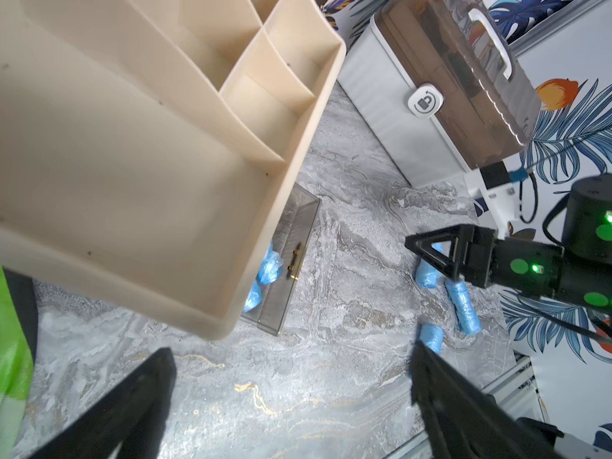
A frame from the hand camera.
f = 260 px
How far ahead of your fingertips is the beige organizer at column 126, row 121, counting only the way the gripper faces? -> about 3.1 inches
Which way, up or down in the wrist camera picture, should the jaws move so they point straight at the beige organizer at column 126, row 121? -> up
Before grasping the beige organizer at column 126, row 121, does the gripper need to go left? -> yep
